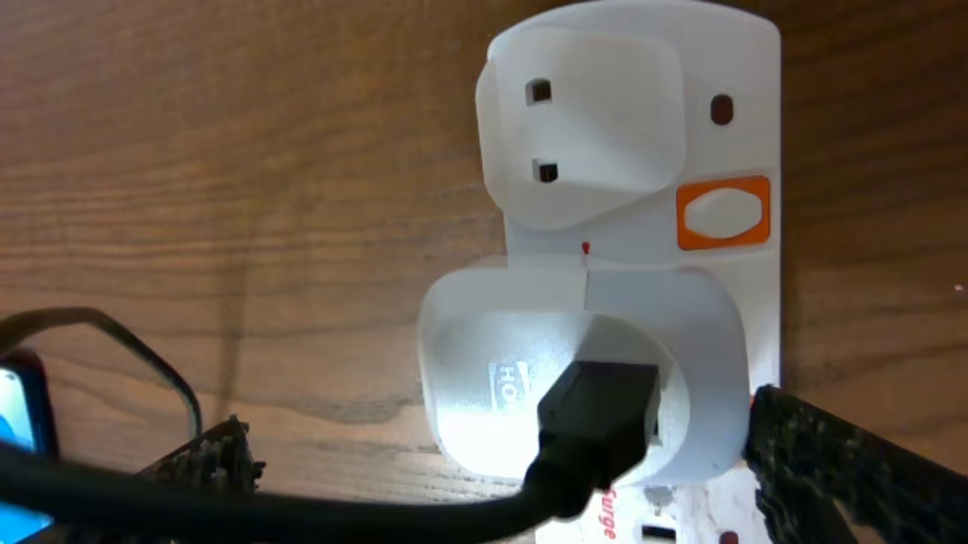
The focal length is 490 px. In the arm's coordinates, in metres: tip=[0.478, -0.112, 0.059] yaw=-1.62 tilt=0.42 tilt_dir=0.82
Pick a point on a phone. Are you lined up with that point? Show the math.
Phone: pixel (27, 432)
Where the gripper would land: (490, 431)
Offset right in the picture ≈ -0.271 m
Offset up in the picture ≈ -0.078 m
Picture right, in the arm's axes = (cos(yaw), sin(yaw)) = (cos(-1.62), sin(-1.62)) = (-0.049, -0.999)
Picture up, in the arm's axes = (-sin(yaw), cos(yaw)) = (0.999, -0.049)
Move = offset right × picture right + offset up × picture up = -0.271 × (-0.049, -0.999) + (-0.078) × (0.999, -0.049) = (-0.065, 0.275) m
Target = tip + move = (0.478, -0.112) + (-0.065, 0.275) = (0.413, 0.163) m
Distance to move = √((-0.065)² + 0.275²) = 0.283 m
Lined up (within 0.02 m)? 0.283 ≥ 0.02, so no
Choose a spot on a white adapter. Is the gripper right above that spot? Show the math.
White adapter: pixel (629, 83)
Where the gripper would land: (490, 431)
Offset right in the picture ≈ 0.022 m
Offset up in the picture ≈ 0.072 m
Picture right, in the arm's axes = (cos(yaw), sin(yaw)) = (cos(-1.62), sin(-1.62)) = (-0.049, -0.999)
Picture up, in the arm's axes = (-sin(yaw), cos(yaw)) = (0.999, -0.049)
Move = offset right × picture right + offset up × picture up = 0.022 × (-0.049, -0.999) + 0.072 × (0.999, -0.049) = (0.071, -0.026) m
Target = tip + move = (0.478, -0.112) + (0.071, -0.026) = (0.549, -0.138) m
Distance to move = √(0.071² + (-0.026)²) = 0.076 m
Lined up (within 0.02 m)? 0.076 ≥ 0.02, so no
